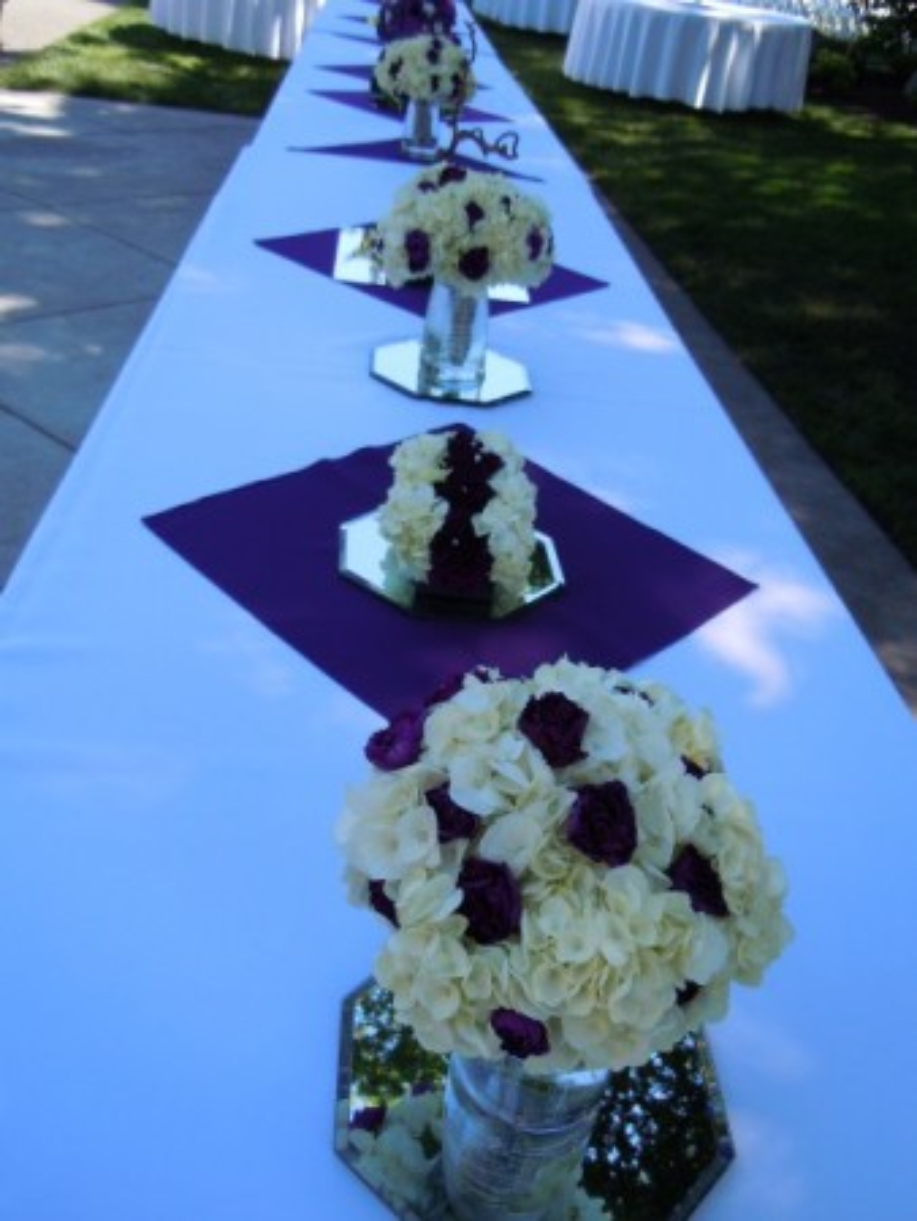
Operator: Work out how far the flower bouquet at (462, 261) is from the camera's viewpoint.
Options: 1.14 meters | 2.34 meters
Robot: 2.34 meters
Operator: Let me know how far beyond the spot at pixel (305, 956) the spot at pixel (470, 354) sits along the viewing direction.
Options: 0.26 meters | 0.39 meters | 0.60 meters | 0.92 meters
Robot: 0.92 meters
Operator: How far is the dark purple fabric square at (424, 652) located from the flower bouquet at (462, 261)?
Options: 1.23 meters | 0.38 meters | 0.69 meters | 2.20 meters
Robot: 0.69 meters
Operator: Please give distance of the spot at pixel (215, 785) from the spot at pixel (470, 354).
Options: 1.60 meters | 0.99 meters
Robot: 0.99 meters
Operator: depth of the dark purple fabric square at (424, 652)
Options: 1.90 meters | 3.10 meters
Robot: 1.90 meters
